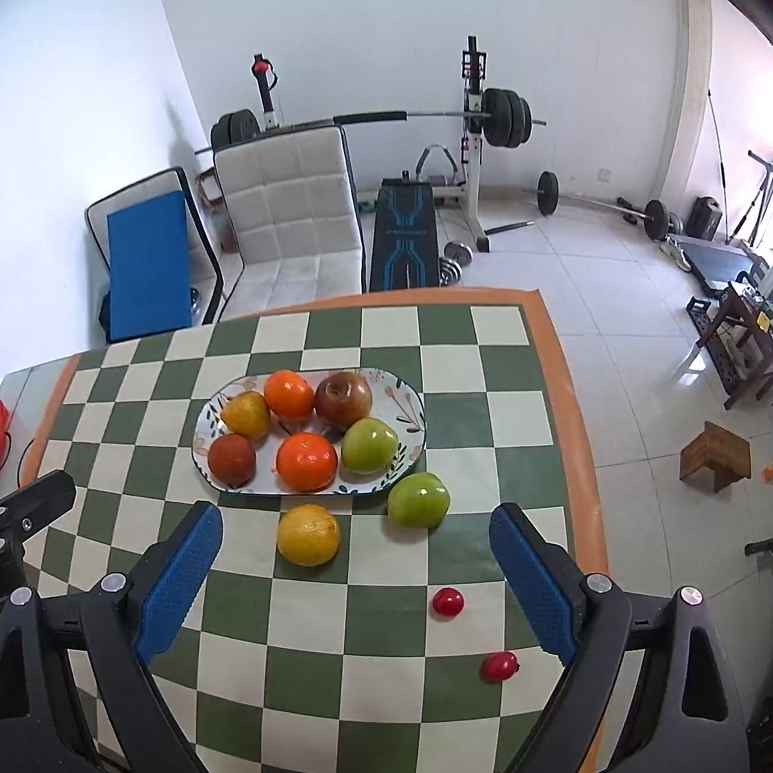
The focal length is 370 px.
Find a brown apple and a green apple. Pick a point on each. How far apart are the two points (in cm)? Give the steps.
Brown apple: at (344, 397), depth ≈ 38.2 cm
Green apple: at (369, 446), depth ≈ 35.7 cm
Gap in the image plane ≈ 5.4 cm
Depth gap = 38.2 - 35.7 = 2.5 cm
Straight-line distance = sqrt(gap in the image plane^2 + depth gap^2) = sqrt(5.4^2 + 2.5^2) = 6.0 cm
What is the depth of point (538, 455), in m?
0.381
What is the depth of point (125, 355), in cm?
56.1
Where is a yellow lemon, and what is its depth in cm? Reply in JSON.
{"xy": [308, 534], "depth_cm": 32.2}
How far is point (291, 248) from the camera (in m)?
1.093
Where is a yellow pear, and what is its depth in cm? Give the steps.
Position in the image: (245, 413)
Edges: (226, 403), (271, 424)
Span in the image = sqrt((271 - 226)^2 + (424 - 403)^2) = 50 px
Actual span ≈ 5.7 cm
Depth = focal length * actual span / span in the image = 370 * 5.7 / 50 = 42.2 cm
